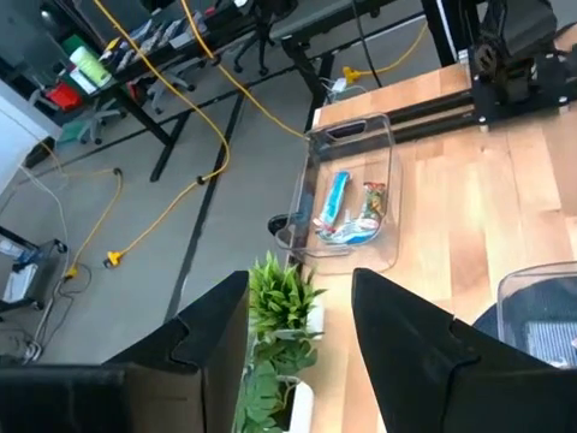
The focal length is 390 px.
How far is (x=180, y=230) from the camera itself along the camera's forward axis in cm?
245.0

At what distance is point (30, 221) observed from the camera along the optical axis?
3.83 metres

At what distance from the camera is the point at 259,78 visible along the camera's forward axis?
3078 millimetres

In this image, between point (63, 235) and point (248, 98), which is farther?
point (63, 235)

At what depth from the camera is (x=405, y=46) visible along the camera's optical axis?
2369mm

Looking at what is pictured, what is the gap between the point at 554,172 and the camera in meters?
0.57

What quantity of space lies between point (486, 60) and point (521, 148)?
0.471 feet

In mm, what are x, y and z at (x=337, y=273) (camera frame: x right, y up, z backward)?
(79, -95, -648)

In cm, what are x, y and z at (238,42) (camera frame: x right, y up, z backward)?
(-45.6, 156.7, -349.3)

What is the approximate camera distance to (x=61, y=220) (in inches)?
137.29

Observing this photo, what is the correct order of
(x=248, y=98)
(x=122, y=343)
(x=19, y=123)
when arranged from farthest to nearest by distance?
1. (x=19, y=123)
2. (x=248, y=98)
3. (x=122, y=343)

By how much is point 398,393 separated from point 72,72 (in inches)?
110.70

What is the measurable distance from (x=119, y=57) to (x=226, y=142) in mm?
865

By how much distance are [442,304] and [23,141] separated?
17.566 ft

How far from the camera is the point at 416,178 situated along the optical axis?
68.0cm

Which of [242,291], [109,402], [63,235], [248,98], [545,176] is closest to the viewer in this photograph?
[109,402]

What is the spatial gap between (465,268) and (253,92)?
2.73 m

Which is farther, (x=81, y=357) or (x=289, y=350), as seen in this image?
(x=81, y=357)

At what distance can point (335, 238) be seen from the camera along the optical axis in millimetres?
660

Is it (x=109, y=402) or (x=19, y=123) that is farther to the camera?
(x=19, y=123)

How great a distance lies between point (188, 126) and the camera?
3.27m

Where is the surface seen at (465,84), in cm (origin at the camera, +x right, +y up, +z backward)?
(32.5, 24.3, -73.3)

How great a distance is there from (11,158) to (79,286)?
107.96 inches
